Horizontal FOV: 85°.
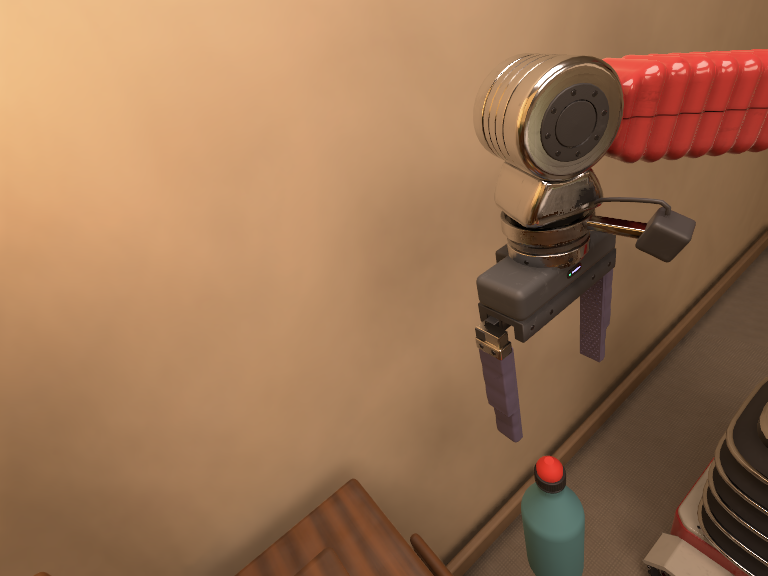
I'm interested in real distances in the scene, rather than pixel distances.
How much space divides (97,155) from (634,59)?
1.758 feet

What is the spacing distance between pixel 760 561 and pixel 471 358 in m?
0.744

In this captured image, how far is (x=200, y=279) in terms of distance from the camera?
0.595 meters

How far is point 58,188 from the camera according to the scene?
18.54 inches

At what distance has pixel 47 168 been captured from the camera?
46.0 centimetres

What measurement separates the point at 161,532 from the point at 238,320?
38.3 centimetres

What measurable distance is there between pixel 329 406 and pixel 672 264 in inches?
59.33

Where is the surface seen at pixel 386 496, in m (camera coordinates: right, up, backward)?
(0.006, -0.511, -1.027)

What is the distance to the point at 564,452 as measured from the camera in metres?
1.487

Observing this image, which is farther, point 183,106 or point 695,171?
point 695,171

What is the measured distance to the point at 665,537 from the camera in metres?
1.169

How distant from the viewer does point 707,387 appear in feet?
5.372

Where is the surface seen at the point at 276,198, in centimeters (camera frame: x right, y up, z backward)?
(-15.9, 13.3, -62.1)

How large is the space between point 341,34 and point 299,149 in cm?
17.1

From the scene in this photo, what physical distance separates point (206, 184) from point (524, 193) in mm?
431

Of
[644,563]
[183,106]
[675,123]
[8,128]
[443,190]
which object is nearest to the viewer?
[675,123]

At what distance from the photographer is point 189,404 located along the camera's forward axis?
647mm

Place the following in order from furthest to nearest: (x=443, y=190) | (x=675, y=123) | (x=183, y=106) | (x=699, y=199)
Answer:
(x=699, y=199), (x=443, y=190), (x=183, y=106), (x=675, y=123)

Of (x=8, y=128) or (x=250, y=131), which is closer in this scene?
(x=8, y=128)

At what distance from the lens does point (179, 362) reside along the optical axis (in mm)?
616

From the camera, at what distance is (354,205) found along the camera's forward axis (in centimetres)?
70.4

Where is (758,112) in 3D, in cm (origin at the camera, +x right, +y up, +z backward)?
(26.0, 12.2, -29.1)

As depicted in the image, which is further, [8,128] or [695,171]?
[695,171]
